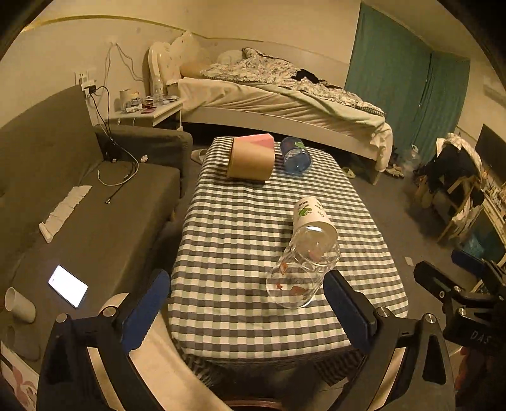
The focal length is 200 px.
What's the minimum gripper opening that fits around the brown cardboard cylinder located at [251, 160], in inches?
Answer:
4 in
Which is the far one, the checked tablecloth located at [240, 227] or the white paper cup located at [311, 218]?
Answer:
The checked tablecloth
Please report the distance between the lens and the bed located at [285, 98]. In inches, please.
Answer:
48 in
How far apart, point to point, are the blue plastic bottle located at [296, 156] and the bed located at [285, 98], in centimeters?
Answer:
107 cm
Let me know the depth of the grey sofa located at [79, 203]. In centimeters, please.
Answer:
55 cm
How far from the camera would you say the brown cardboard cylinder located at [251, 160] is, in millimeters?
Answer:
368 mm
